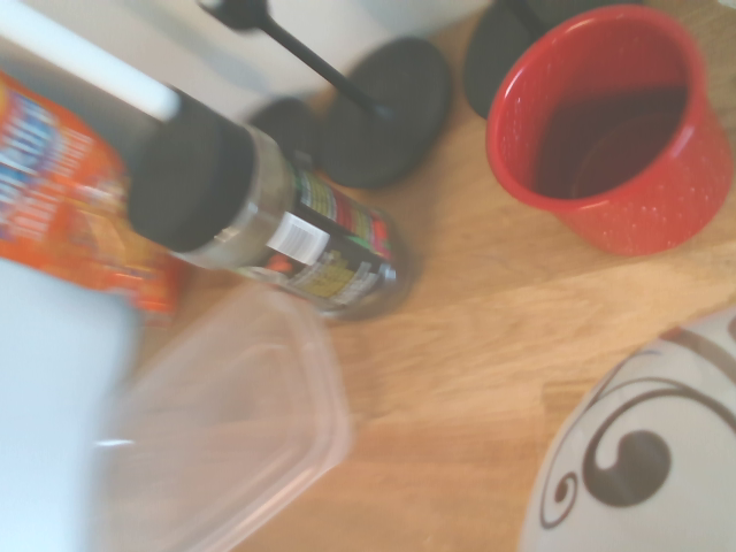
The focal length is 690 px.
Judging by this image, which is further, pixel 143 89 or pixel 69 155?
pixel 69 155

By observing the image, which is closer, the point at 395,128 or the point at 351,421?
the point at 351,421

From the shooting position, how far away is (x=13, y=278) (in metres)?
0.533

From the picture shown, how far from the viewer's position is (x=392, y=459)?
38.2cm

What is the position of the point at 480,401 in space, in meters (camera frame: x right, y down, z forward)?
(0.058, 0.065, 0.363)

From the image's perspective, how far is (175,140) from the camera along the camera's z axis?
325 mm

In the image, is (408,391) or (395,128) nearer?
(408,391)

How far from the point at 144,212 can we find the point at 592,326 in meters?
0.220

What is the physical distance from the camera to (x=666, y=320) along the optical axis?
32.2 cm

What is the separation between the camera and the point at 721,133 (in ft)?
1.013

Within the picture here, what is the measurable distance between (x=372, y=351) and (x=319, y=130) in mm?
184

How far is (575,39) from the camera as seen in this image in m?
0.314

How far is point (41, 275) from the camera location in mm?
552

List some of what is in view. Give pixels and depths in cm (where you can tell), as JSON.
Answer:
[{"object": "spice jar", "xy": [288, 230], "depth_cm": 33.5}, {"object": "bowl", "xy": [644, 460]}, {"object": "clear flat container", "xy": [220, 436]}, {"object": "red cup", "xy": [610, 128], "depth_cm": 36.3}]

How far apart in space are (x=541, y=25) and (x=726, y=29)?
0.326ft

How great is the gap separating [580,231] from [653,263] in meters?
0.042

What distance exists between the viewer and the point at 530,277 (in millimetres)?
370

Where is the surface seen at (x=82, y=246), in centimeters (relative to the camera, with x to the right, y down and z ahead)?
(-21.7, -2.4, 53.3)
